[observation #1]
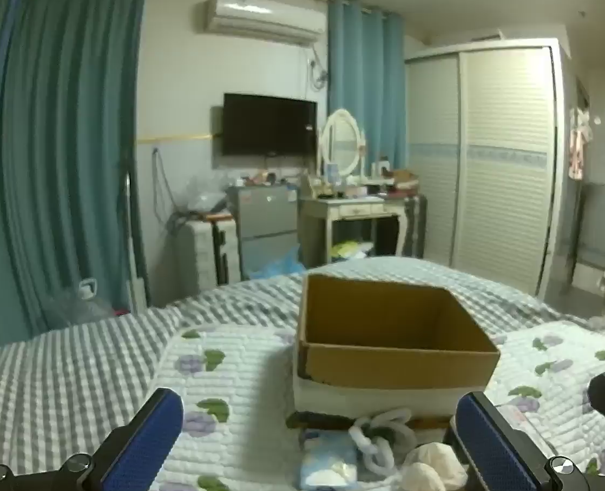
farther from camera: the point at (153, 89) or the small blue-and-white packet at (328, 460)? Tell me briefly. Farther: the point at (153, 89)
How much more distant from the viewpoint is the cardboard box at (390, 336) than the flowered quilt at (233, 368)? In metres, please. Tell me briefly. Around 0.065 m, I think.
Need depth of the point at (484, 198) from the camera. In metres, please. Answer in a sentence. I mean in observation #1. That's 2.309 m.
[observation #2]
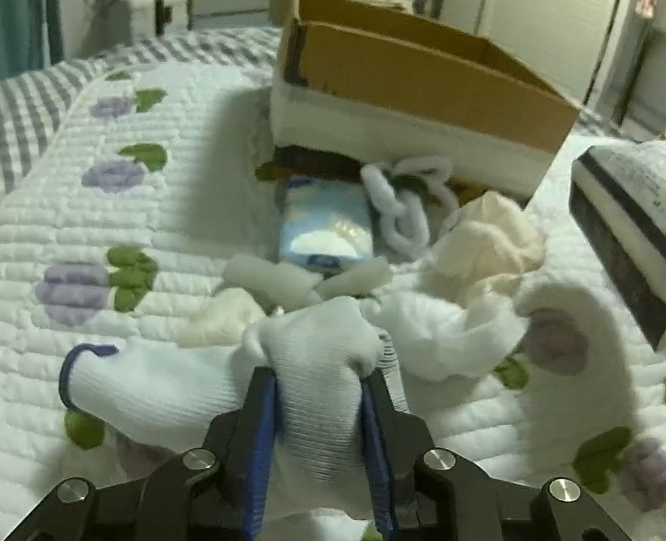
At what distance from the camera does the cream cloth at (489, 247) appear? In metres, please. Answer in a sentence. It's about 0.201 m away.
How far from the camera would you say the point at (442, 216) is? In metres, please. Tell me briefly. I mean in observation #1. About 2.685 m.
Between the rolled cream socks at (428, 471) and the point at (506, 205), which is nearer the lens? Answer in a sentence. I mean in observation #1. It looks like the rolled cream socks at (428, 471) is nearer.
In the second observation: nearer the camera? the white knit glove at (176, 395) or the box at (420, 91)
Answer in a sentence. It's the white knit glove.
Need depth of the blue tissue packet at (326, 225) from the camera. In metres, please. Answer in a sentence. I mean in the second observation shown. The camera is 0.238 m from the blue tissue packet at (326, 225).
